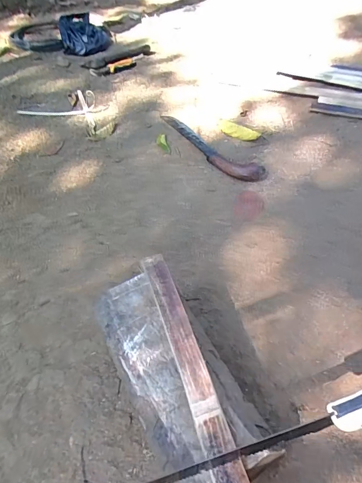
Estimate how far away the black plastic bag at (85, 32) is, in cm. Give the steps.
Opposite edges: (60, 35), (111, 35)
True size ≈ 22.9 cm
Apparent size = 111 − 60 = 51 px
Focal length ≈ 350 px
Depth = focal length × true size ÷ apparent size = 350 × 22.9 ÷ 51 = 157.2 cm
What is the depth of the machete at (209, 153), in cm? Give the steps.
Opposite edges: (161, 117), (266, 175)
True size ≈ 32.1 cm
Apparent size = √((266 − 161)² + (175 − 117)²) = 120 px
Depth = focal length × true size ÷ apparent size = 350 × 32.1 ÷ 120 = 93.6 cm
